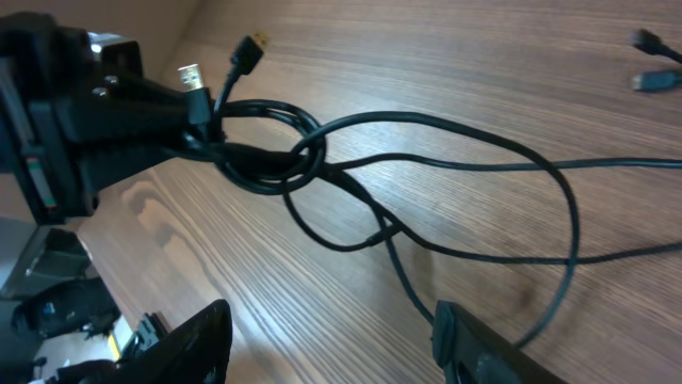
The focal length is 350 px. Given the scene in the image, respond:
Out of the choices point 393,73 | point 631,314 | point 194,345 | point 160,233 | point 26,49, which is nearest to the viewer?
point 194,345

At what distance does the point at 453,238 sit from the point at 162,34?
762mm

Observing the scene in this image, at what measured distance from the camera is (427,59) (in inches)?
16.80

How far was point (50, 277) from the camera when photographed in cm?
202.1

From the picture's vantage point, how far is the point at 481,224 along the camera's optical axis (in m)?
0.340

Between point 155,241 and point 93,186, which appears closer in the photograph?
point 93,186

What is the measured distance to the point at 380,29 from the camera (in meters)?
0.481

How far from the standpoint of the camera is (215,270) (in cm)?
51.6

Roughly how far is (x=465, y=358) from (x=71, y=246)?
8.696 feet

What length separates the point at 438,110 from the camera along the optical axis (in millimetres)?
400

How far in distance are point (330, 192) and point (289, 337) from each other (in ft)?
0.606

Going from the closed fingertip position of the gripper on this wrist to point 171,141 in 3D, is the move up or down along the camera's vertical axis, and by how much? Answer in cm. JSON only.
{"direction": "up", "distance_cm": 6.3}

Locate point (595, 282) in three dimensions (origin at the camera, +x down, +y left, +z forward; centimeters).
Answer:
(7.5, -21.2, 28.1)

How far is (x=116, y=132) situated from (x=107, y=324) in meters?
2.284

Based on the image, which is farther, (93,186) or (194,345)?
(93,186)

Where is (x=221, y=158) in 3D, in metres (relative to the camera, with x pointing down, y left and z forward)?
(-0.018, 0.063, 0.187)

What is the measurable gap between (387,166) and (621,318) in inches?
9.97

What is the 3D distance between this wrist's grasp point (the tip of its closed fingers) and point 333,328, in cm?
32.0

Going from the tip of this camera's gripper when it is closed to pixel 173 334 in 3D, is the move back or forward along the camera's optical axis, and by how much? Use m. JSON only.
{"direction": "back", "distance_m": 0.024}

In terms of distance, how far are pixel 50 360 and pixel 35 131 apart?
109.94 inches

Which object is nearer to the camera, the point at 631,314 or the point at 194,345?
the point at 194,345

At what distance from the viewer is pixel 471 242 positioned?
0.340m

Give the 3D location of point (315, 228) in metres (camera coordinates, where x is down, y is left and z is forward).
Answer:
(0.048, 0.027, 0.442)

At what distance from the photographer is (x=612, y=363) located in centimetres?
26.2

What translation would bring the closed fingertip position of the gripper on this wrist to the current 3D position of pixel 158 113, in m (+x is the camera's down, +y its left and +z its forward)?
(-0.076, 0.095, 0.088)

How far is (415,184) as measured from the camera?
0.389m

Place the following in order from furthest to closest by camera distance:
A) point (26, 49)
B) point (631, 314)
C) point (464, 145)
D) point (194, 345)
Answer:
point (464, 145) > point (631, 314) > point (26, 49) > point (194, 345)
